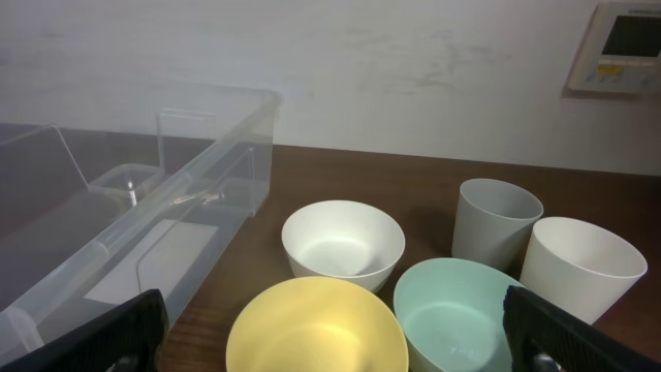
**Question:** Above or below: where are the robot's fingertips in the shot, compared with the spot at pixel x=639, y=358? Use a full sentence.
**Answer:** In the shot, the robot's fingertips are above the spot at pixel x=639, y=358.

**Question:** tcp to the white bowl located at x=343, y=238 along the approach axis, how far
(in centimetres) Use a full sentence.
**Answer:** Counting only the direction the gripper points, the white bowl located at x=343, y=238 is ahead of the jaw tips by 24.9 centimetres.

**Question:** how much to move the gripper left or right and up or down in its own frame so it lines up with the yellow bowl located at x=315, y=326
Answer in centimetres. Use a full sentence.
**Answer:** The sideways and vertical offset from the gripper's axis to the yellow bowl located at x=315, y=326 is 1.1 centimetres to the left and 15.2 centimetres down.

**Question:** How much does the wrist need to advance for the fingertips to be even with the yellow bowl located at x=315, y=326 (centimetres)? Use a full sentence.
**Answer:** To be level with the yellow bowl located at x=315, y=326, the gripper must still advance 13.3 centimetres.

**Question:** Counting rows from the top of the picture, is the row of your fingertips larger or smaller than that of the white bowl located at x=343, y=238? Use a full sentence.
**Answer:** The row number is larger for the fingertips.

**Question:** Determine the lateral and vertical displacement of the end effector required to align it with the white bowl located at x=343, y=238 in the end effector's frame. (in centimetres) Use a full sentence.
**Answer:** The sideways and vertical offset from the gripper's axis to the white bowl located at x=343, y=238 is 1.6 centimetres to the right and 14.2 centimetres down.

